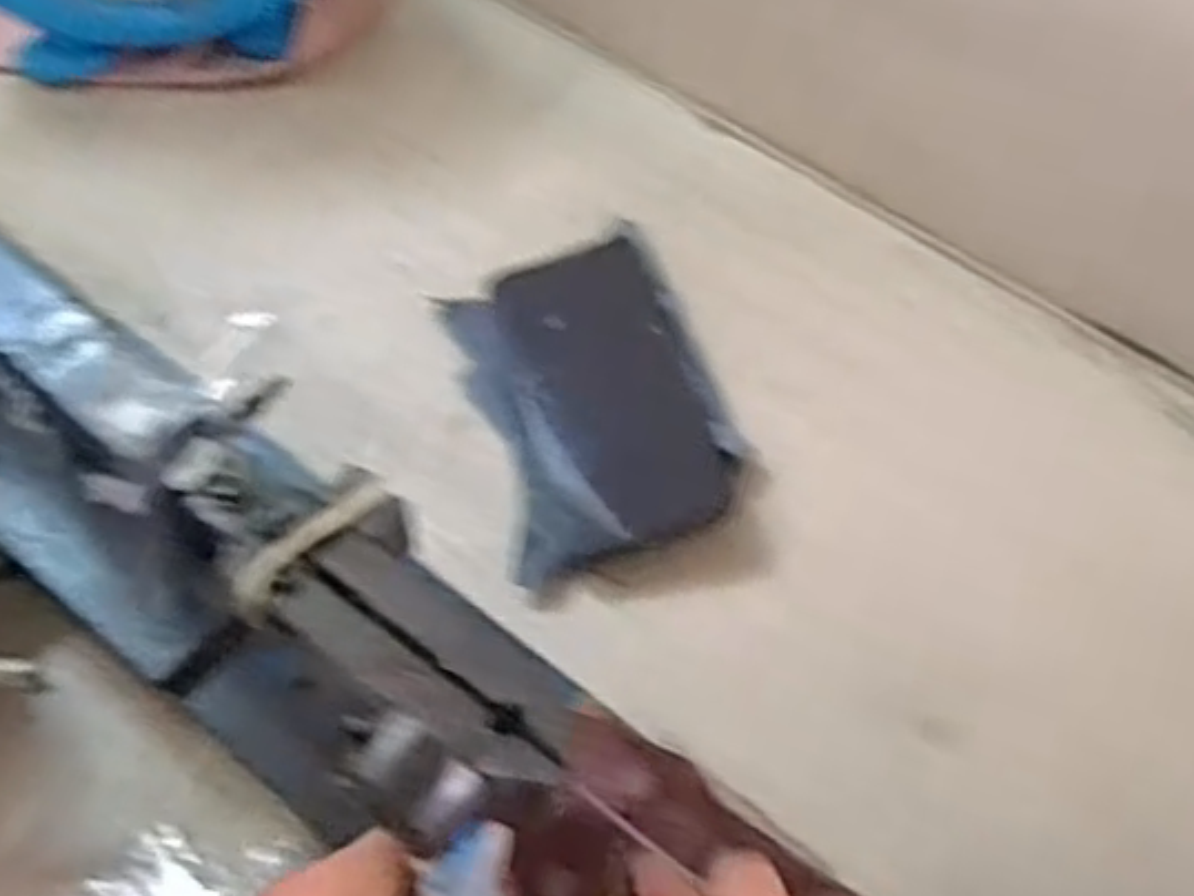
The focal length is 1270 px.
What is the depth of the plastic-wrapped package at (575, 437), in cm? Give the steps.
Edges: (523, 265), (645, 555)
True size ≈ 14.6 cm
Apparent size = √((645 − 523)² + (555 − 265)²) = 315 px
Distance from the camera = focal length × true size / apparent size = 1270 × 14.6 / 315 = 58.9 cm
